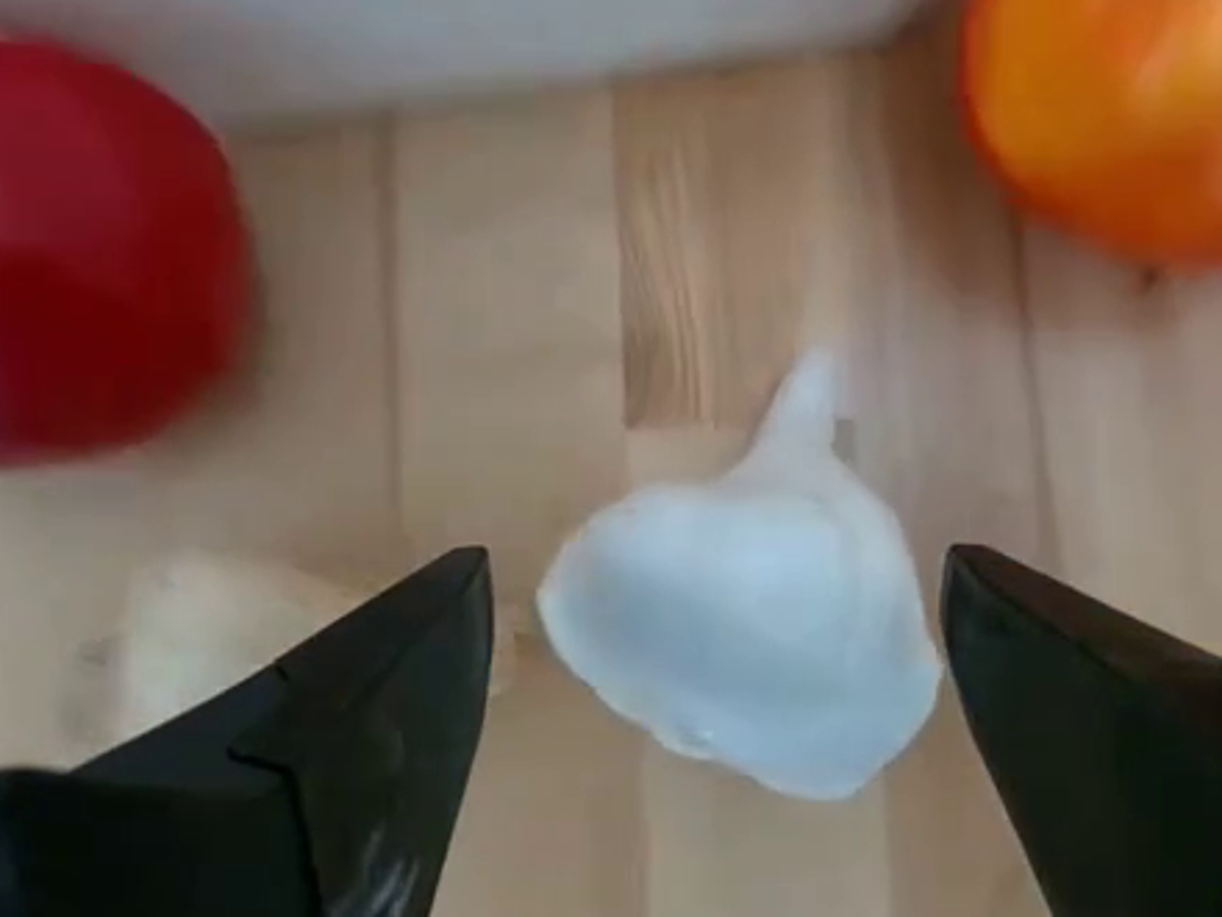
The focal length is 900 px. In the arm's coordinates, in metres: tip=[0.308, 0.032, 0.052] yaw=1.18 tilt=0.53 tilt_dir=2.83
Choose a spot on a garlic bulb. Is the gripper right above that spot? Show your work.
Garlic bulb: at (731, 615)
Spot straight below the gripper: (716, 587)
Gap right in the picture ≈ 0.003 m
Gap up in the picture ≈ -0.004 m
Picture right, in the arm's axes = (cos(yaw), sin(yaw)) = (cos(1.18), sin(1.18)) = (0.381, 0.925)
Picture up, in the arm's axes = (-sin(yaw), cos(yaw)) = (-0.925, 0.381)
Move = gap right × picture right + gap up × picture up = 0.003 × (0.381, 0.925) + (-0.004) × (-0.925, 0.381) = (0.005, 0.001) m
Goal = tip + move = (0.308, 0.032) + (0.005, 0.001) = (0.313, 0.033) m
Length of the move = √(0.005² + 0.001²) = 0.005 m
Lined up (within 0.02 m)? 0.005 < 0.02, so yes
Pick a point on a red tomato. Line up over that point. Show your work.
Red tomato: at (23, 273)
Spot straight below the gripper: (716, 587)
Gap right in the picture ≈ -0.091 m
Gap up in the picture ≈ 0.040 m
Picture right, in the arm's axes = (cos(yaw), sin(yaw)) = (cos(1.18), sin(1.18)) = (0.381, 0.925)
Picture up, in the arm's axes = (-sin(yaw), cos(yaw)) = (-0.925, 0.381)
Move = gap right × picture right + gap up × picture up = -0.091 × (0.381, 0.925) + 0.040 × (-0.925, 0.381) = (-0.072, -0.069) m
Goal = tip + move = (0.308, 0.032) + (-0.072, -0.069) = (0.236, -0.037) m
Length of the move = √((-0.072)² + (-0.069)²) = 0.100 m
Lined up already (within 0.02 m)? 0.100 ≥ 0.02, so no
